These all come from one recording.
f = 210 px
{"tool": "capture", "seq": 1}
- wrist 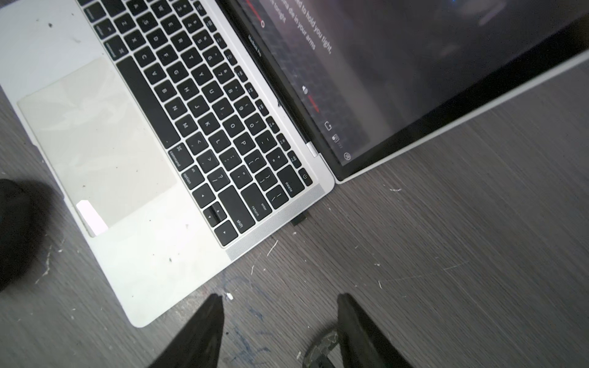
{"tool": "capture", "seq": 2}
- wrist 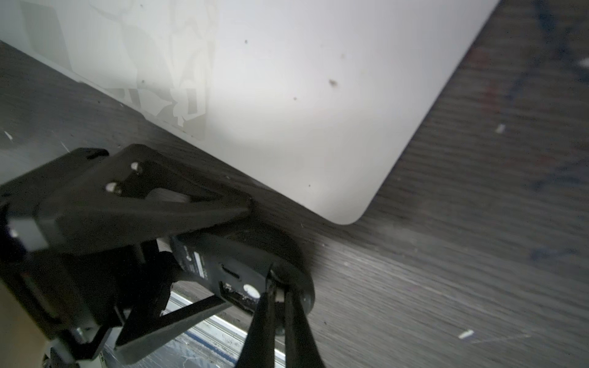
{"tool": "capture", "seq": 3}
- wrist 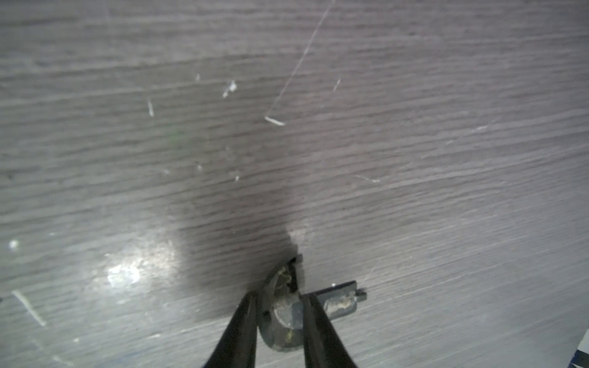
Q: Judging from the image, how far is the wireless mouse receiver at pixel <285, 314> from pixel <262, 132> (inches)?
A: 3.2
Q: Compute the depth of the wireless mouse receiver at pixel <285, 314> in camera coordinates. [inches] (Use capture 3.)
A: 4.0
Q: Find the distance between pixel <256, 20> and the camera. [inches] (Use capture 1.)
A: 7.4
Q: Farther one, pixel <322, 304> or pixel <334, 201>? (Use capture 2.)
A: pixel <322, 304>
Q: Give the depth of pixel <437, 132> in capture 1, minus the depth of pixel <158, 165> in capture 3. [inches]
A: 1.6
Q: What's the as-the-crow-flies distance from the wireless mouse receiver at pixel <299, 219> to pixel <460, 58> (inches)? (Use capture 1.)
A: 5.8
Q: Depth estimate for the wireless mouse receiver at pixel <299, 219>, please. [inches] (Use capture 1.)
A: 7.7
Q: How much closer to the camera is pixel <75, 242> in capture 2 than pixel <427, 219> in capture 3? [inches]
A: 1.2
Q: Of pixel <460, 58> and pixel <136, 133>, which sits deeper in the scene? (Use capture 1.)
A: pixel <136, 133>
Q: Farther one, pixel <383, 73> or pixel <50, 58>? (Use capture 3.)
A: pixel <383, 73>
